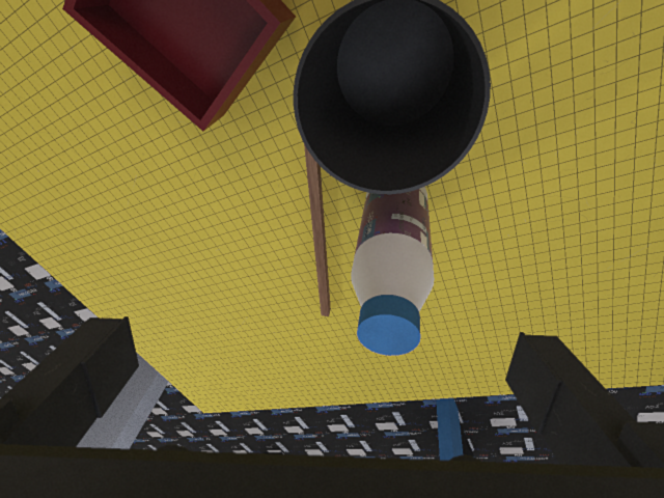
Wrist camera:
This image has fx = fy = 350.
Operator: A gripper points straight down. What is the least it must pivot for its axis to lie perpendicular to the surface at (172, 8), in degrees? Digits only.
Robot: 0
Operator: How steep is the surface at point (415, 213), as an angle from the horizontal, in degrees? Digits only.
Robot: 90
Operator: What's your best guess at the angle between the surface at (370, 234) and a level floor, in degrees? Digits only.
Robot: 90
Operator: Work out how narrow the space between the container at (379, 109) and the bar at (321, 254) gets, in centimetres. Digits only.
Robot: 2.1
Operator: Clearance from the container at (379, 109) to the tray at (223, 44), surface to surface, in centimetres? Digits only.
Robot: 2.7
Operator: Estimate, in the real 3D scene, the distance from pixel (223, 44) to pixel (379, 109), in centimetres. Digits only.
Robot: 10.6
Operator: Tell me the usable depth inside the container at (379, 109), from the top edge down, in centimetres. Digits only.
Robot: 8.0
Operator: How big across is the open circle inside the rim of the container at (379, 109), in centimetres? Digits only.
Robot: 7.6
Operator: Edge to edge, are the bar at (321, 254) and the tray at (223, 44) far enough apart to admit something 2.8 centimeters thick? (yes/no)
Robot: yes
